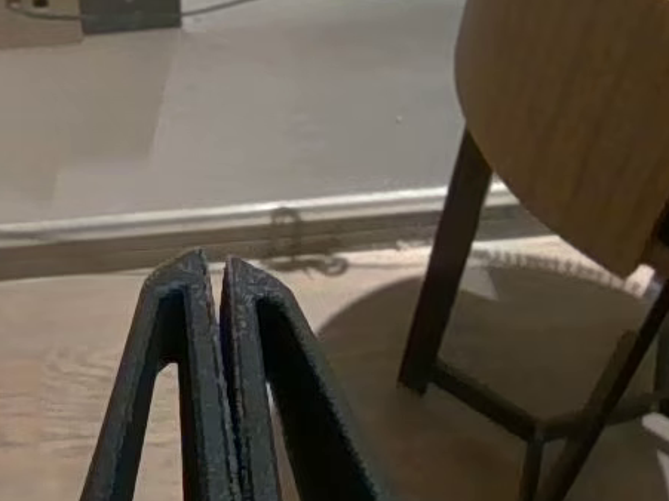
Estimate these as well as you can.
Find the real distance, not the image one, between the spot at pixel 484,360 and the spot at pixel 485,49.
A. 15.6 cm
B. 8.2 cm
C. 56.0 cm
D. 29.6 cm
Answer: C
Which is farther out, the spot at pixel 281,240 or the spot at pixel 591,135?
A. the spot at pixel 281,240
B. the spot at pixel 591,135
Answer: A
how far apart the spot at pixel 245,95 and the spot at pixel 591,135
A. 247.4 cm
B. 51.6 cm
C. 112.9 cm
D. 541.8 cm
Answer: B
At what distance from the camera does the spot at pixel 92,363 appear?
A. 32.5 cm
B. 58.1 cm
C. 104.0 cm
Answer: C
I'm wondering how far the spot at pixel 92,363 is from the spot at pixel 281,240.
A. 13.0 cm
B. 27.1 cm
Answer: B
